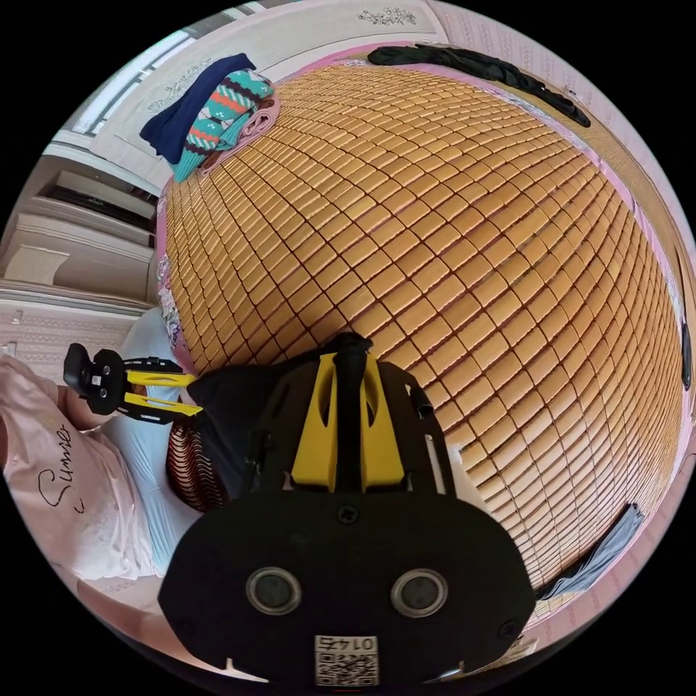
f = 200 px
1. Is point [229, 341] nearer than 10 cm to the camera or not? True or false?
false
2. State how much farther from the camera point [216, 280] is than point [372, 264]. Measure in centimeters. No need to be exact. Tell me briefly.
Point [216, 280] is 7 cm farther back.
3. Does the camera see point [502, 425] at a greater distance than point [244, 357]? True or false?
false
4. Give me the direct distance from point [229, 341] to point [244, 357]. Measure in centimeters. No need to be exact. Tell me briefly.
It's about 4 cm.
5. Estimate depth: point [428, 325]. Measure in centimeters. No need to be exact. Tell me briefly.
Point [428, 325] sits about 20 cm away.
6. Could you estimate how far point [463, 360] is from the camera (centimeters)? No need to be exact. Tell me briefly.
19 cm or so.
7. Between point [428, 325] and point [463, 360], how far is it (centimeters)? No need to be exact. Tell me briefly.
Looks like 5 cm.
